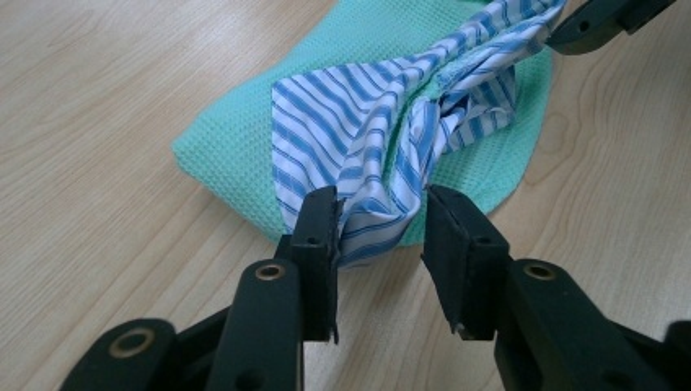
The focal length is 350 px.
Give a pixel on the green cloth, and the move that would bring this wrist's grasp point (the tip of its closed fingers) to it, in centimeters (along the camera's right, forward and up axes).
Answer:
[237,139], offset (-5.4, 3.1, 2.9)

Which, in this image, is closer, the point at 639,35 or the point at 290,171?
the point at 290,171

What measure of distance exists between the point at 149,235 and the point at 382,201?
11.3 cm

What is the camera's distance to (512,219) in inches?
5.78

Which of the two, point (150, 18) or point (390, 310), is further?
point (150, 18)

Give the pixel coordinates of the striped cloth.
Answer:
[359, 131]

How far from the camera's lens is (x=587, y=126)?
0.541 feet

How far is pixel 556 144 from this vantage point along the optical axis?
6.35 inches

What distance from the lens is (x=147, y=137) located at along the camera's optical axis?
177 millimetres

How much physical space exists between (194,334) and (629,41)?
243 millimetres

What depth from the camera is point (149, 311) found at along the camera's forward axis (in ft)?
0.45

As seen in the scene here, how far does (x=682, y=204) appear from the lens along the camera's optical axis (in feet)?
0.48

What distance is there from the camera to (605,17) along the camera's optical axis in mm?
105

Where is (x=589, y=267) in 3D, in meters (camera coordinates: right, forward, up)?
(0.095, 0.136, -0.028)

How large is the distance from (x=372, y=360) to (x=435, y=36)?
155mm

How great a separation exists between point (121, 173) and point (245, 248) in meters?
0.08

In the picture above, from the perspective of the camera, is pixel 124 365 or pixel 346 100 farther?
pixel 346 100

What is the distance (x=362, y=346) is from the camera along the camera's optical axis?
128 millimetres

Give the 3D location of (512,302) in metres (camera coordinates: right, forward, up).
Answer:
(0.032, 0.067, -0.020)
